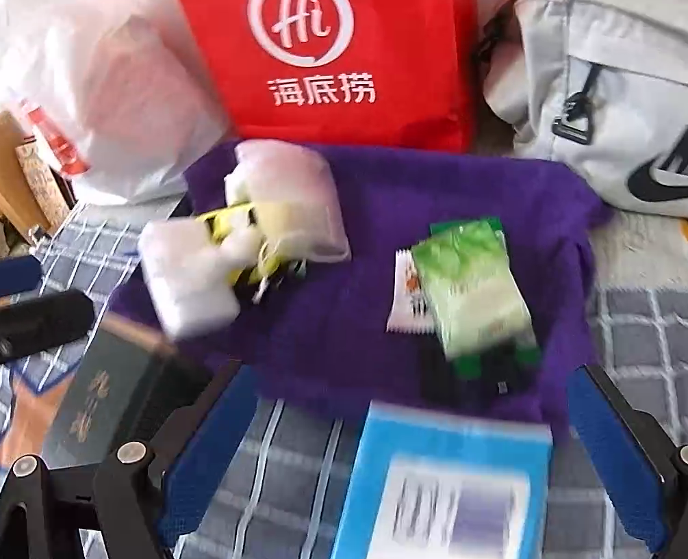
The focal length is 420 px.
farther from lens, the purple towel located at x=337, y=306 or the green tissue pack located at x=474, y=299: purple towel
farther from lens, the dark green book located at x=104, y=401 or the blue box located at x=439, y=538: dark green book
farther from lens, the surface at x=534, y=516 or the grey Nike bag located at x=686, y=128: grey Nike bag located at x=686, y=128
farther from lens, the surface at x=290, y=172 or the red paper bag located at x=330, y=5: surface at x=290, y=172
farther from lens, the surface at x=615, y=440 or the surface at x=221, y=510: surface at x=221, y=510
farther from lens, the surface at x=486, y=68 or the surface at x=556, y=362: surface at x=486, y=68
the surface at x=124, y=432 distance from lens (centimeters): 21.8
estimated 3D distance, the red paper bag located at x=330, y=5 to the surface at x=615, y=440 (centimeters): 29.8
